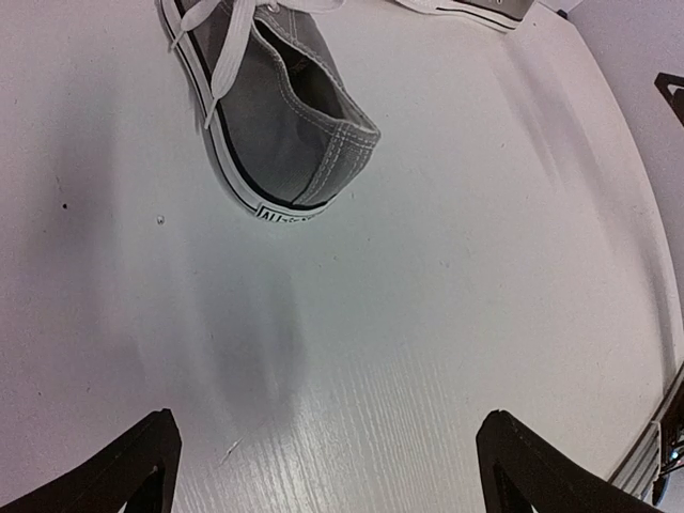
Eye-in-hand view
The camera depth at the spot at <326, 148> is 14 cm.
Taking depth into account, the spot at <377, 271> and the spot at <222, 55> are 14 cm apart.
Seen from the camera, the spot at <49, 449> lies at a depth of 12 cm.
Between the spot at <372, 328> and the spot at <237, 359>, the one lying at greater depth is the spot at <372, 328>.
The depth of the spot at <222, 55> is 15 cm.
The range from the camera to the spot at <377, 271> is 21 cm.
The Euclidean distance from the spot at <372, 328> to the spot at <49, 449> measures 18 cm.
